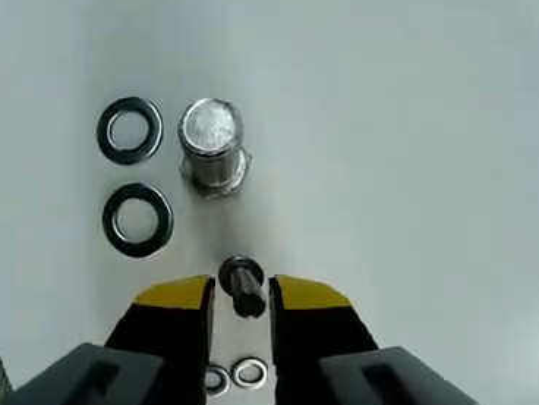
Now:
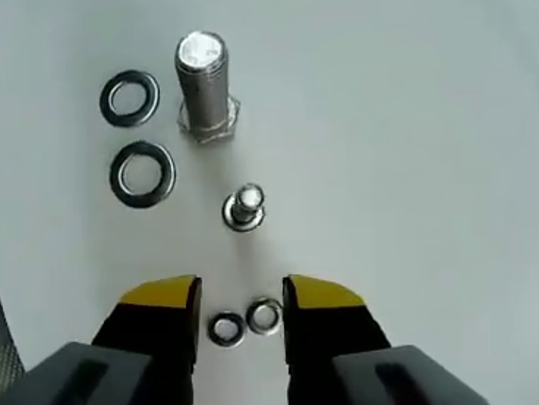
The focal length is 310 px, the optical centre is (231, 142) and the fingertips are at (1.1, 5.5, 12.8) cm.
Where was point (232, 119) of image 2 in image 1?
[240, 175]
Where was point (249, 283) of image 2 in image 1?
[236, 341]
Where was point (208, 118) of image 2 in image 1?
[214, 179]
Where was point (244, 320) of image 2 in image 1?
[229, 373]
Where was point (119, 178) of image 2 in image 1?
[113, 220]
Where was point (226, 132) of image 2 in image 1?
[232, 190]
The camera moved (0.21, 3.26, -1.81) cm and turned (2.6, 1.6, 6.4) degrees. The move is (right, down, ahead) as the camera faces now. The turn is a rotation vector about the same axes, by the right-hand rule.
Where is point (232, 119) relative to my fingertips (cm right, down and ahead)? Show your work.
Same point in image 1: (240, 175)
Lens distortion: small
Corrected for the turn = (240, 175) rotated by (-2.6, -1.6, -6.4) degrees = (236, 189)
Disparity in y = 189 - 119 = 70 px
Pixels from centre = 189 - 142 = 47 px
Depth = (focal length * move down - pixels from centre * move ahead) / disparity = (310 * 3.26 - 47 * (-1.81)) / 70 = (1010.6 - (-85.07)) / 70 = 1095.67 / 70 = 15.7 cm
Right of the camera = (x - centre x) * depth / focal length = (232 - 231) * 15.7 / 310 = 0.1 cm
Down from the camera = (y - centre y) * depth / focal length = (119 - 142) * 15.7 / 310 = -1.2 cm
Offset = (right, down, depth) - fingertips = (0.1, -1.2, 15.7) - (1.1, 5.5, 12.8) = (-1.0, -6.7, 2.9) cm
Would closing now pinch that exact spot? no
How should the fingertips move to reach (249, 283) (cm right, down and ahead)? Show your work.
Same point in image 1: (236, 341)
Lens distortion: too large to triangulate
Depth by eye ~ 14.2 cm
Right of the camera ~ 0.9 cm
Down from the camera ~ 7.0 cm
Offset = (right, down, depth) - fingertips = (0.9, 7.0, 14.2) - (1.1, 5.5, 12.8) = (-0.2, 1.5, 1.4) cm
Would closing now pinch that exact spot? maybe
